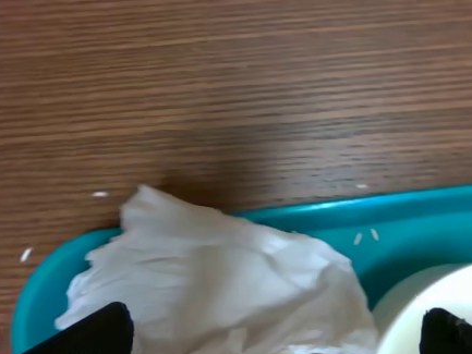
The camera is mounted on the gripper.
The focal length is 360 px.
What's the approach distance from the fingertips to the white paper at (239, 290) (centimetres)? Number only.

3.9

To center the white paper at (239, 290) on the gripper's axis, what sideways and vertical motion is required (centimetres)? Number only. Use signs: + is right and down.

-1.4, 2.2

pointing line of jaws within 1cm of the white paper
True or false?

False.

